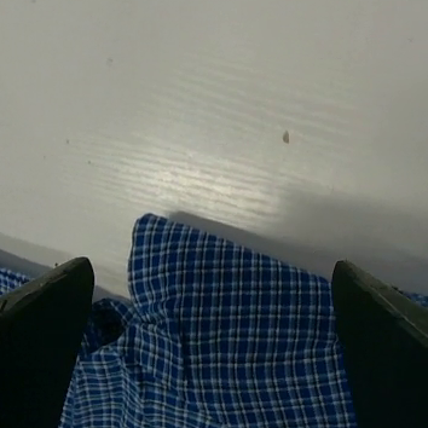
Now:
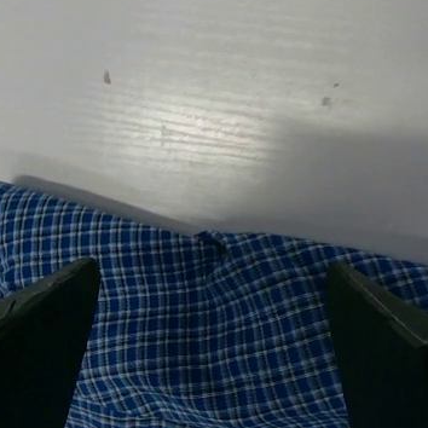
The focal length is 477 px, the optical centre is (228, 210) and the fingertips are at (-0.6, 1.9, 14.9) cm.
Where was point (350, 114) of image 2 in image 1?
out of view
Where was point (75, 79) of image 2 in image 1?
[252, 134]
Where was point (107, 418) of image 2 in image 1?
out of view
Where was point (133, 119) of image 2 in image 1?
[306, 176]
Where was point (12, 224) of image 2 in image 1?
[175, 255]
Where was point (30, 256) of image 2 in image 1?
[193, 287]
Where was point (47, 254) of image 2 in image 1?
[209, 286]
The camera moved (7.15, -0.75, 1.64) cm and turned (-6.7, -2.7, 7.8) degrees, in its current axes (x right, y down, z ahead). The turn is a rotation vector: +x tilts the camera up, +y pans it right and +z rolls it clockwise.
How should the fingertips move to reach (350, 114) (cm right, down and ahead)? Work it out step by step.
Match in image 1: out of view, so can't triangulate
Depth: about 14.8 cm
Right of the camera = (x - centre x) * depth / focal length = (350 - 228) * 14.8 / 477 = 3.8 cm
Down from the camera = (y - centre y) * depth / focal length = (114 - 210) * 14.8 / 477 = -3.0 cm
From the fingertips = (right, down, depth) - fingertips = (3.8, -3.0, 14.8) - (-0.6, 1.9, 14.9) = (4.4, -4.9, -0.1) cm
Between the fingers? no
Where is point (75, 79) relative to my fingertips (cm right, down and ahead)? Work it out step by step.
Match in image 1: (252, 134)
Lens distortion: small
Without the rotation = (252, 134) rotated by (6.7, 2.7, -7.8) degrees = (261, 71)
Shift in x = 261 - 75 = 186 px
Pixels from centre = 261 - 228 = 33 px
Depth = (focal length * move right - pixels from centre * move ahead) / shift = (477 * 7.15 - 33 * 1.64) / 186 = (3410.55 - 54.12) / 186 = 3356.43 / 186 = 18.0 cm
Right of the camera = (x - centre x) * depth / focal length = (75 - 228) * 18.0 / 477 = -5.8 cm
Down from the camera = (y - centre y) * depth / focal length = (79 - 210) * 18.0 / 477 = -4.9 cm
From the fingertips = (right, down, depth) - fingertips = (-5.8, -4.9, 18.0) - (-0.6, 1.9, 14.9) = (-5.2, -6.8, 3.1) cm
Between the fingers? no
